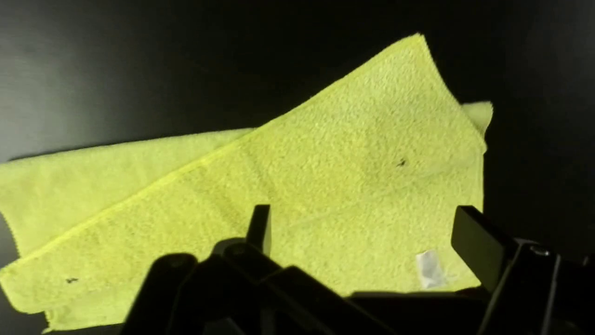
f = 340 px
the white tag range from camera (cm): 28.2
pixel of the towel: (343, 158)
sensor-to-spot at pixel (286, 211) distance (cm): 26.0
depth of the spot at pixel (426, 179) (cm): 26.5
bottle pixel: Bottle not visible.
